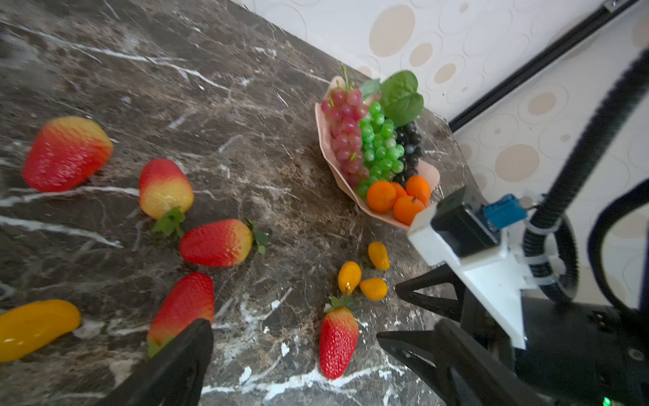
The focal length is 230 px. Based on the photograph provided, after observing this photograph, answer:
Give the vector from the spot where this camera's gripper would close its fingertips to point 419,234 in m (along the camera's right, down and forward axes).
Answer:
(0.067, -0.030, 0.060)

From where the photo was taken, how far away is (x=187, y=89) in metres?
0.281

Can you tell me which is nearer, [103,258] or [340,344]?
[103,258]

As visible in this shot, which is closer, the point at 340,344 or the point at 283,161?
the point at 340,344

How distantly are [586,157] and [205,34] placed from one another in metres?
0.427

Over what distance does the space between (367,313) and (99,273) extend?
26.8 cm

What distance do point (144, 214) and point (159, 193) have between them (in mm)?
32

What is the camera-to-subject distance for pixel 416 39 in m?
0.544

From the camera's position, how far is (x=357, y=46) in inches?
20.97

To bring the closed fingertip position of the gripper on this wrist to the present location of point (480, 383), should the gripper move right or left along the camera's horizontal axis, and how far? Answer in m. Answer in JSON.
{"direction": "right", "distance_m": 0.048}

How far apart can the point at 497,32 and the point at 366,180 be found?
55.4 centimetres

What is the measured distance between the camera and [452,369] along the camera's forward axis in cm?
8.2

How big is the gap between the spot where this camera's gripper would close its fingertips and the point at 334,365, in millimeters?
160

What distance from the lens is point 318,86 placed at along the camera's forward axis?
440 millimetres

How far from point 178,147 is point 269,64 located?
227mm

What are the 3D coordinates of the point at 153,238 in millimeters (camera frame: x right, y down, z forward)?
(-149, 30, 201)

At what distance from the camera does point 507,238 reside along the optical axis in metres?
0.137

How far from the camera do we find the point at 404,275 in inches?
13.91

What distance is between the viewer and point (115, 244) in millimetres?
185

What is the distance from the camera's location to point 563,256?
0.142 meters

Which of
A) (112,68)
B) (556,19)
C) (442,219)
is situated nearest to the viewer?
(442,219)

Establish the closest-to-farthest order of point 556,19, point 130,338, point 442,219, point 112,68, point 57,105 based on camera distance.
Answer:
point 442,219 < point 130,338 < point 57,105 < point 112,68 < point 556,19

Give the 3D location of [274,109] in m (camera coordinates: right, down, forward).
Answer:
(-0.072, -0.133, 0.348)

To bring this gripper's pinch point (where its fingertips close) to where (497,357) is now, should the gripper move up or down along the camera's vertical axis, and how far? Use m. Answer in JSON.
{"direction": "down", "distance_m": 0.036}

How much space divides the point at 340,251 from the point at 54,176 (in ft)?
0.899

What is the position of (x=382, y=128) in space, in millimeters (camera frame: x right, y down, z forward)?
(97, -111, 363)

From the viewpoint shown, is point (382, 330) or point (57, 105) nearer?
point (57, 105)
